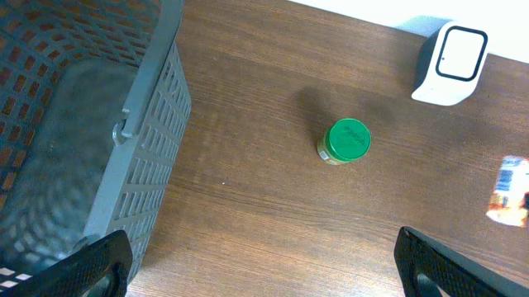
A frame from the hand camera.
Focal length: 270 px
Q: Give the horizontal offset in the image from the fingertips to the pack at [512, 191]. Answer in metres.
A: right by 0.30 metres
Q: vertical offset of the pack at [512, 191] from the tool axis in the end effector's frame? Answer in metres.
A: down by 0.12 metres
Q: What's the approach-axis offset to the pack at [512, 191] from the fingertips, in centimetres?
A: roughly 20 centimetres
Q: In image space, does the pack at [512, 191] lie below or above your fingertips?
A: above
